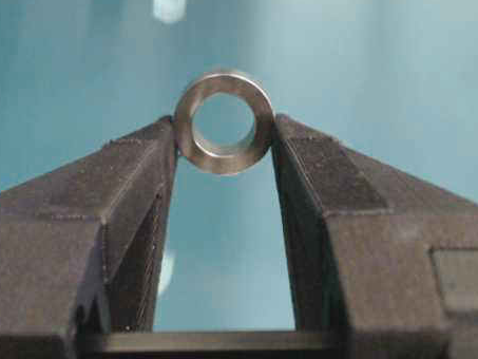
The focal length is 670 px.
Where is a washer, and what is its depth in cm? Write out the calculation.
Position in the image: (223, 162)
Edge pixels: (223, 71), (223, 174)
Apparent size = 174 - 71 = 103 px
Real size ≈ 2.5 cm
Depth = focal length * real size / apparent size = 670 * 2.5 / 103 = 16.3 cm
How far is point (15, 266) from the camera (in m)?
0.07
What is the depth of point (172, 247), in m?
0.23
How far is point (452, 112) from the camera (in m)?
0.26
